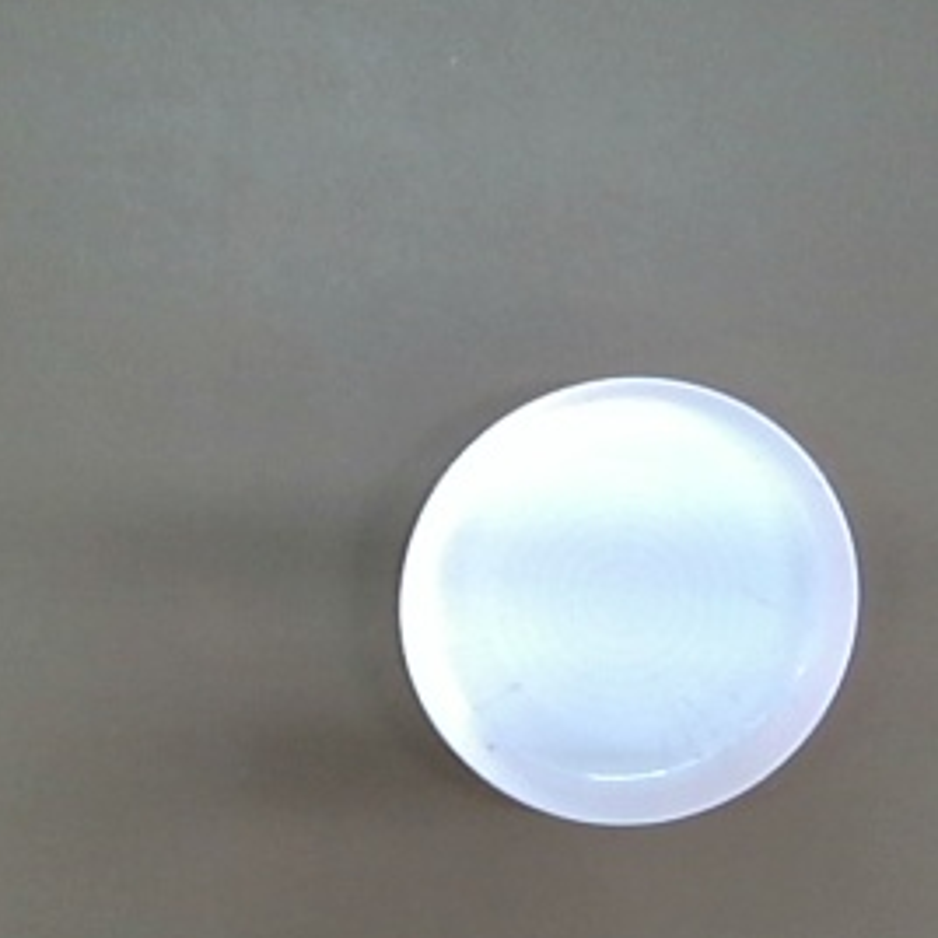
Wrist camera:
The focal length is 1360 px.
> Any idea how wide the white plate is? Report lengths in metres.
0.186m.
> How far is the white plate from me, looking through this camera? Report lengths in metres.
0.565m.
